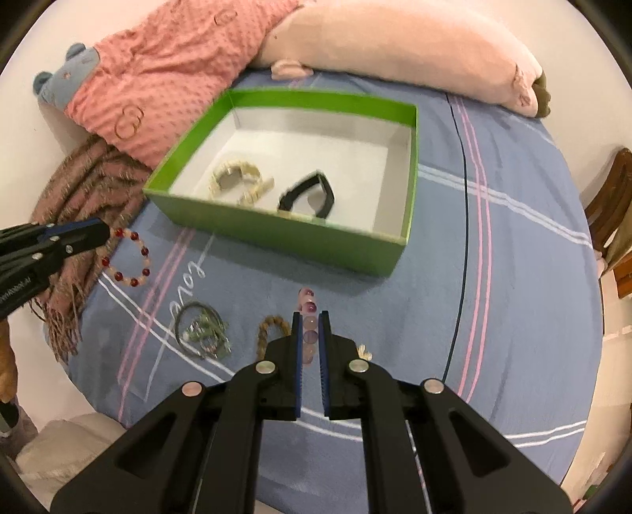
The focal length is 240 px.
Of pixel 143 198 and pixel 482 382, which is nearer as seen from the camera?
pixel 482 382

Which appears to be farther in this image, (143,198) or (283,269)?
(143,198)

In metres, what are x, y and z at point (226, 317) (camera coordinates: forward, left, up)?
(0.229, 0.086, -0.060)

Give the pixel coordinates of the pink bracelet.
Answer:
(308, 316)

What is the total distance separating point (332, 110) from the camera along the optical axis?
279 mm

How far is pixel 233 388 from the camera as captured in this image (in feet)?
0.202

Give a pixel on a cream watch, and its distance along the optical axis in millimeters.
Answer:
[237,178], 279 millimeters

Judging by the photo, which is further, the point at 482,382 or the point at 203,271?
the point at 203,271

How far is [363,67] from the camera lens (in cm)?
35.8

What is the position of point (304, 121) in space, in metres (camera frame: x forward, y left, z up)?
(0.307, 0.011, 0.194)

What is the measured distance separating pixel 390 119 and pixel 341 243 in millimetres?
197

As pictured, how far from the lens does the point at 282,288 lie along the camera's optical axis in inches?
9.32

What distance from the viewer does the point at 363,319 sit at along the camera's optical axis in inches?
8.61

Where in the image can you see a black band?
(310, 196)

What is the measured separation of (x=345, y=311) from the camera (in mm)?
223

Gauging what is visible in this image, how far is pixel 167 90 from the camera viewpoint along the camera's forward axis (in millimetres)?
277

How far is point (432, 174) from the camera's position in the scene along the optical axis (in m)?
0.281

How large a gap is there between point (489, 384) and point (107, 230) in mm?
368

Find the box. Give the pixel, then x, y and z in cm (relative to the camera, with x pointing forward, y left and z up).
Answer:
(300,237), at (20.5, 1.0, 1.7)

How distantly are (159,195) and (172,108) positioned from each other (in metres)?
0.190

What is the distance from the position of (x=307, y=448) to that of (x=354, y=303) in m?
0.147
